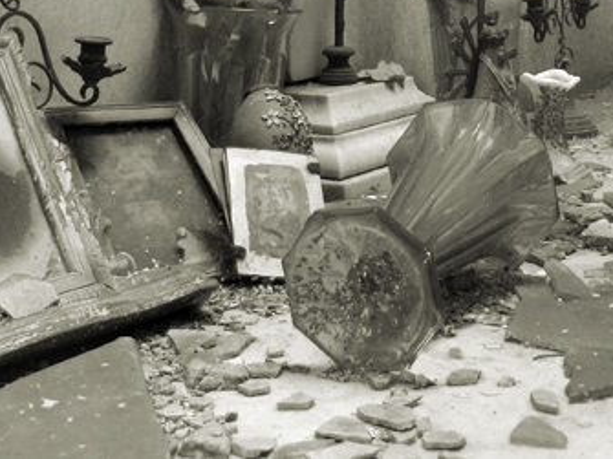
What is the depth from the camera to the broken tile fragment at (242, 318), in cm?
236.1
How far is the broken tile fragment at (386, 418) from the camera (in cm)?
183.1
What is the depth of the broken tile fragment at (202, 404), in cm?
191.4
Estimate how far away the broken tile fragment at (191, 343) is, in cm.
218.2
